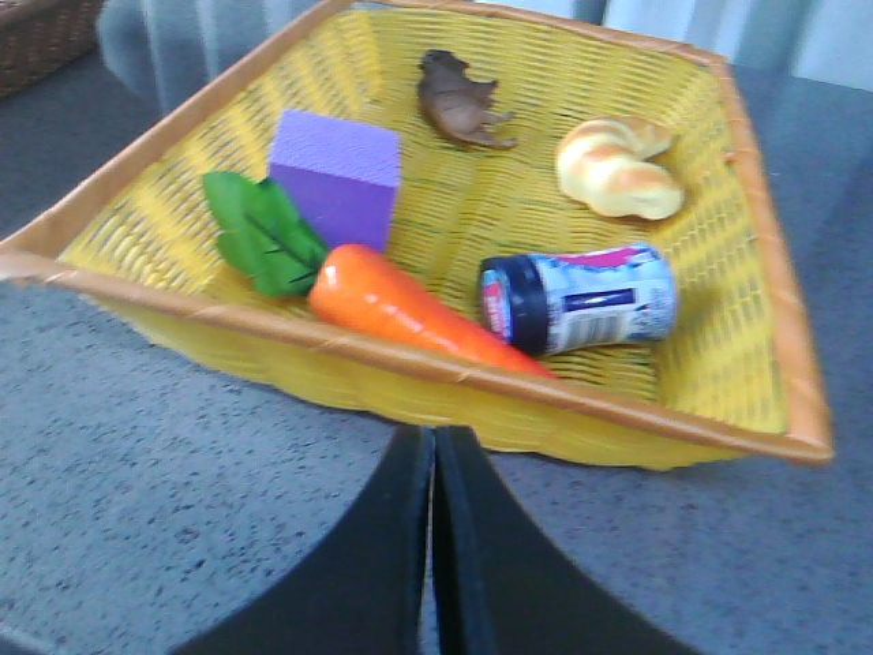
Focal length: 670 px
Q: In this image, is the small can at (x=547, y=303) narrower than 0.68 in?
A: No.
